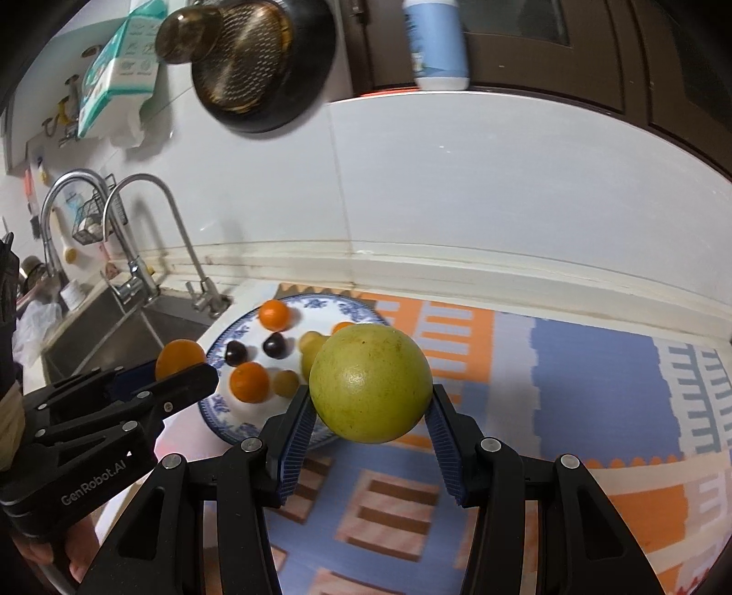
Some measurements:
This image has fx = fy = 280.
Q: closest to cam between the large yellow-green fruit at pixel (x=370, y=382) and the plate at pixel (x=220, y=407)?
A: The large yellow-green fruit, I think.
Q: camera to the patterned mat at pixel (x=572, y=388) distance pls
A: It's 214 millimetres away.
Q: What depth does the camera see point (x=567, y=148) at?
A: Maybe 195 millimetres.
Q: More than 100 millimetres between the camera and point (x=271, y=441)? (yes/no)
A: No.
